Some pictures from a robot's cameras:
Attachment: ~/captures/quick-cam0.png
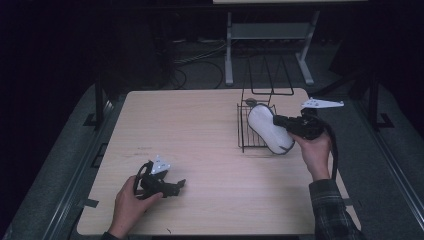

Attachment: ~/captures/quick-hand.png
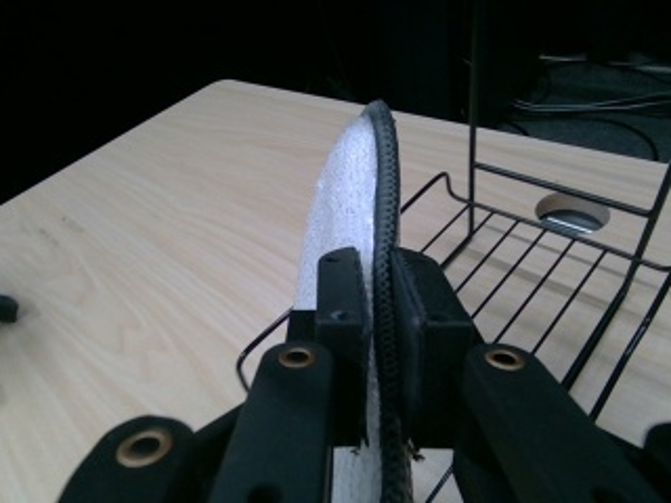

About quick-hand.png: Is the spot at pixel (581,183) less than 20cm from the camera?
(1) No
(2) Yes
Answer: (1) No
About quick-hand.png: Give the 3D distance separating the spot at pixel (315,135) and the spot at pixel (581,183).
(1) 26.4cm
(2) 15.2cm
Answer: (1) 26.4cm
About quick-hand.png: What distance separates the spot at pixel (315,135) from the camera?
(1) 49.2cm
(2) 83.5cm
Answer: (1) 49.2cm
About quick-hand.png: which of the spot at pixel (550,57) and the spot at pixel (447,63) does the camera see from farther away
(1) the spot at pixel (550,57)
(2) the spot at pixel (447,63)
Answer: (1) the spot at pixel (550,57)
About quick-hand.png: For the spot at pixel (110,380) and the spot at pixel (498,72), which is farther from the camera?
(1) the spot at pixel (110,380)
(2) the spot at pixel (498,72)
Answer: (2) the spot at pixel (498,72)
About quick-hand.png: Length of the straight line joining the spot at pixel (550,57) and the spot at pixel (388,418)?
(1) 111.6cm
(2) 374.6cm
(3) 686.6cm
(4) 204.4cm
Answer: (4) 204.4cm
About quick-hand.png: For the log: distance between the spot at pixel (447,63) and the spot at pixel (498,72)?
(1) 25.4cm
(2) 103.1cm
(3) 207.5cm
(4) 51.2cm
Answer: (1) 25.4cm
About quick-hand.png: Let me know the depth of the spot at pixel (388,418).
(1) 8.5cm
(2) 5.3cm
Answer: (1) 8.5cm
